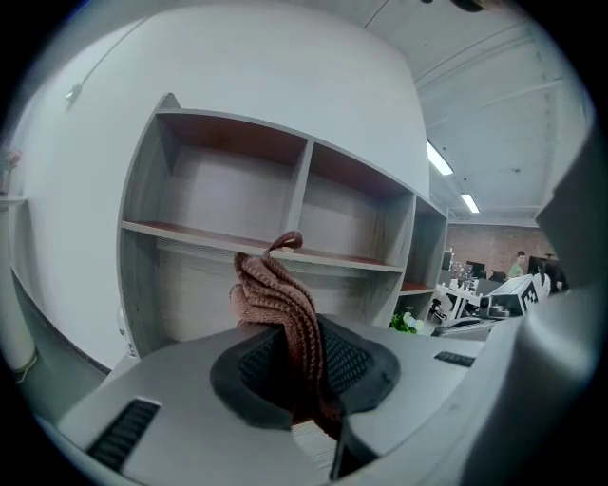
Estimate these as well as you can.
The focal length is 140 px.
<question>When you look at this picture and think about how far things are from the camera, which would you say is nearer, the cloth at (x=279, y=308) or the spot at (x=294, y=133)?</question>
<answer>The cloth at (x=279, y=308) sits closer.</answer>
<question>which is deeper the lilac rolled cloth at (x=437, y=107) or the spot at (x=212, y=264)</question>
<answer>I'd need a view that shows the lilac rolled cloth, and this one doesn't.</answer>
